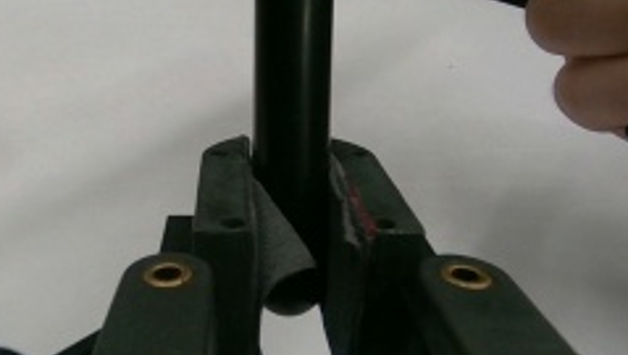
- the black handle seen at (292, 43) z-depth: 75 mm
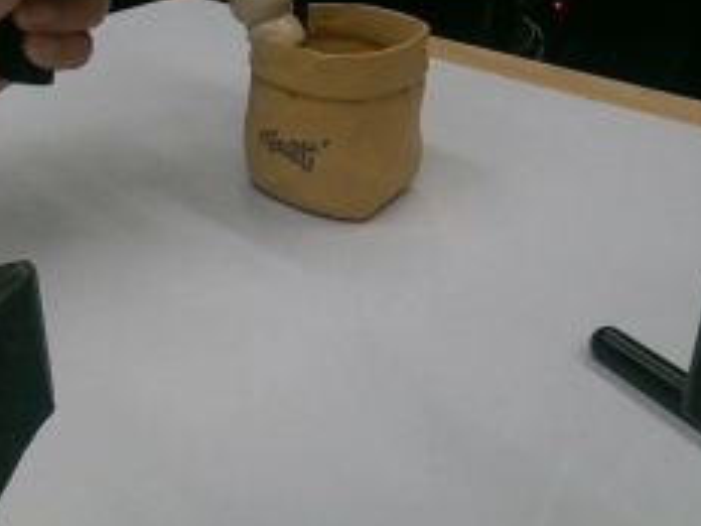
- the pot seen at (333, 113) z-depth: 269 mm
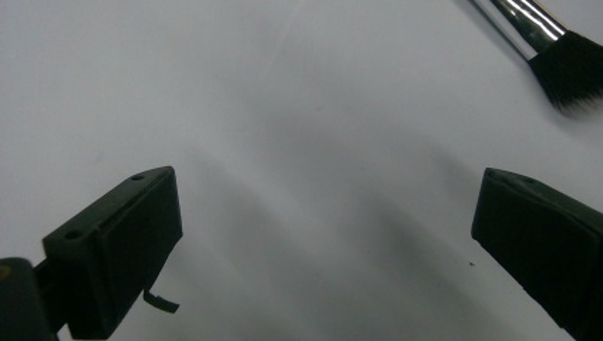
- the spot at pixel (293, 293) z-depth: 113 mm
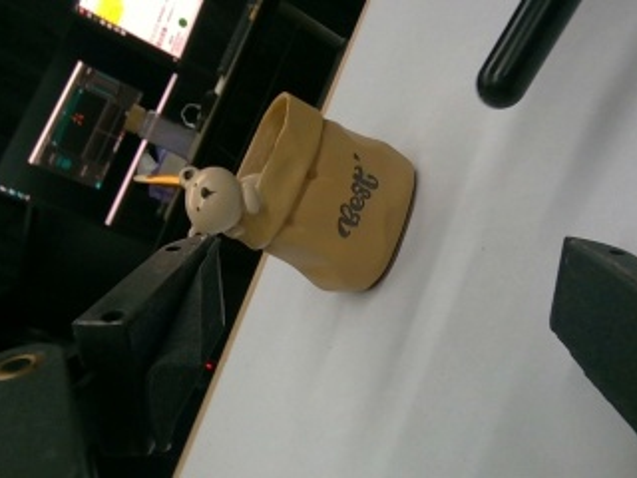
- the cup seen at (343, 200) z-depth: 199 mm
